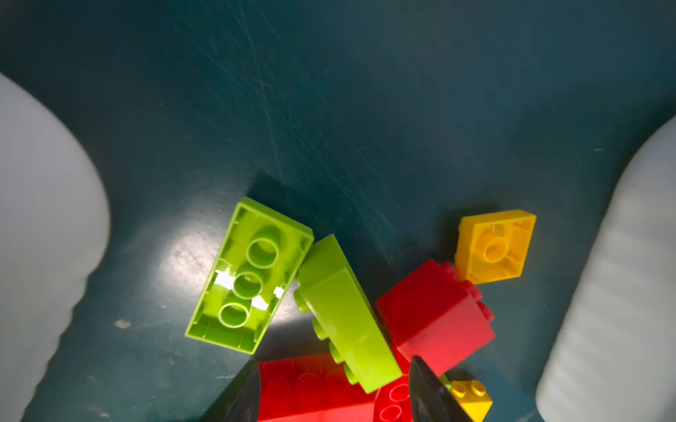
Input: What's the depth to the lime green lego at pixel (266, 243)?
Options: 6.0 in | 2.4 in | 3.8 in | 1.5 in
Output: 3.8 in
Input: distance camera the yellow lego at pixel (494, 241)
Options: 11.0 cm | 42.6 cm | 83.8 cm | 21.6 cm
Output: 11.0 cm
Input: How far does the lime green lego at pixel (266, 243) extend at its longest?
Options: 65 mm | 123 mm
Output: 65 mm
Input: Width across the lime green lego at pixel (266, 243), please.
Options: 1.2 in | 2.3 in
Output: 1.2 in
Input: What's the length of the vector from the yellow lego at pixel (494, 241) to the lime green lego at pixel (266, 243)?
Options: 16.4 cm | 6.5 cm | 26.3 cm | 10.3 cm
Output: 10.3 cm
